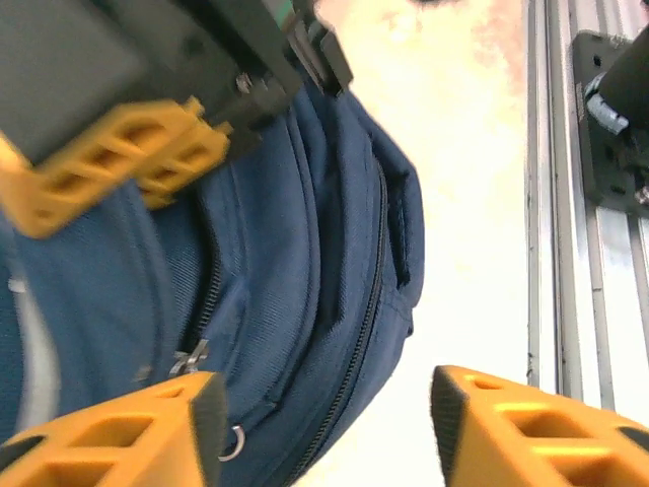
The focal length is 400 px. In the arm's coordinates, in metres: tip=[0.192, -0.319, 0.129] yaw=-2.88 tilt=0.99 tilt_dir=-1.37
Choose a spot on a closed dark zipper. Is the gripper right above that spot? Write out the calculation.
Closed dark zipper: at (377, 263)
Spot straight below the gripper: (312, 409)
Offset right in the image ≈ 0.024 m
Offset up in the image ≈ 0.052 m
Image right, in the arm's axes = (cos(yaw), sin(yaw)) = (cos(-2.88), sin(-2.88)) = (-0.966, -0.259)
Image up, in the arm's axes = (-sin(yaw), cos(yaw)) = (0.259, -0.966)
Move = offset right × image right + offset up × image up = 0.024 × (-0.966, -0.259) + 0.052 × (0.259, -0.966) = (-0.010, -0.056) m
Target = tip + move = (0.192, -0.319) + (-0.010, -0.056) = (0.182, -0.375) m
Distance to move = √((-0.010)² + (-0.056)²) = 0.057 m
Lined up (within 0.02 m)? 0.057 ≥ 0.02, so no
